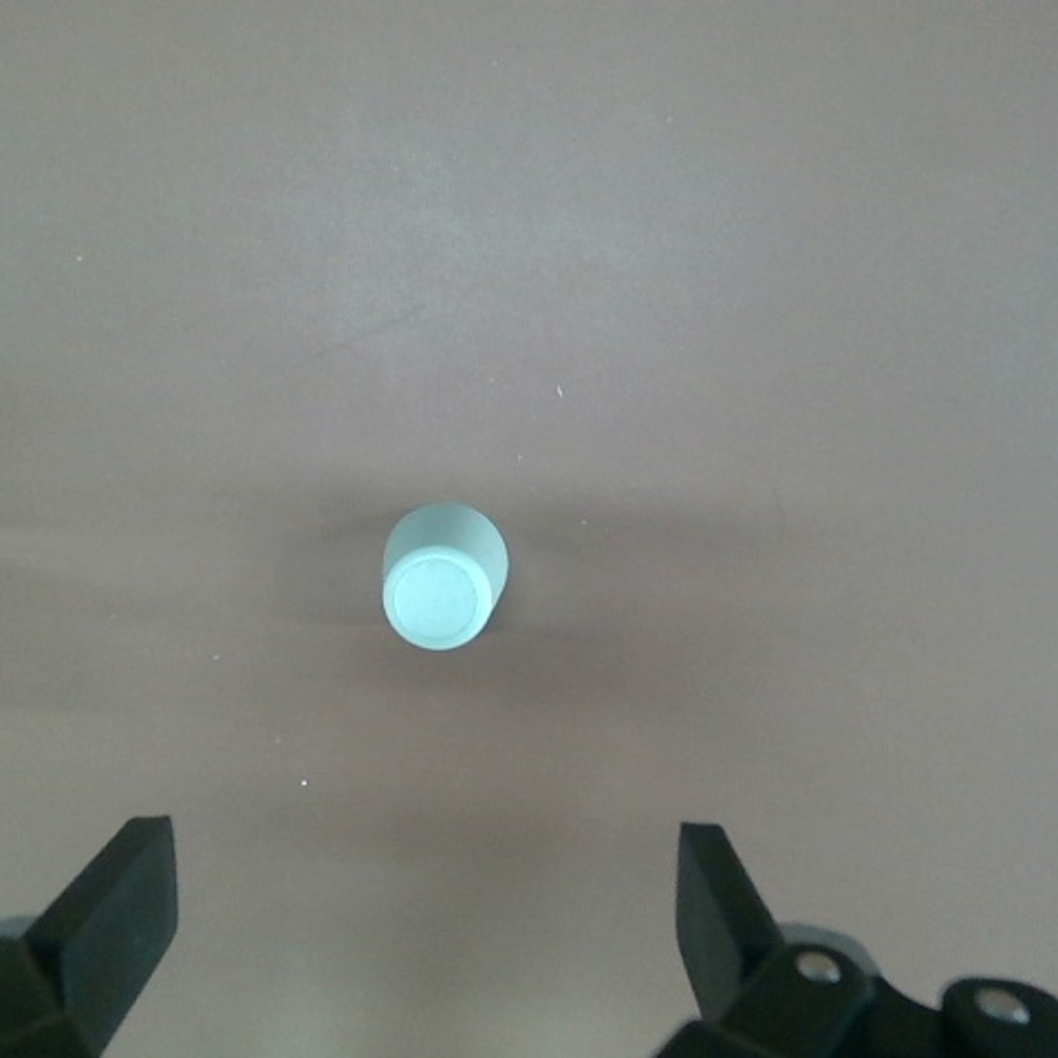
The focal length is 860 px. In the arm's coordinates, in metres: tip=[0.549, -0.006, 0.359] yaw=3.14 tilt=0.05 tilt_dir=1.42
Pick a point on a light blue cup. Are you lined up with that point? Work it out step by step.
Light blue cup: at (446, 556)
Where the gripper would land: (470, 555)
Error right in the picture ≈ -0.012 m
Error up in the picture ≈ 0.000 m
Picture right, in the arm's axes = (cos(yaw), sin(yaw)) = (cos(3.14), sin(3.14)) = (-1.000, 0.002)
Picture up, in the arm's axes = (-sin(yaw), cos(yaw)) = (-0.002, -1.000)
Move = error right × picture right + error up × picture up = -0.012 × (-1.000, 0.002) + 0.000 × (-0.002, -1.000) = (0.012, 0.000) m
Goal = tip + move = (0.549, -0.006) + (0.012, 0.000) = (0.561, -0.006) m
Distance to move = √(0.012² + 0.000²) = 0.012 m
Lined up (within 0.02 m)? 0.012 < 0.02, so yes
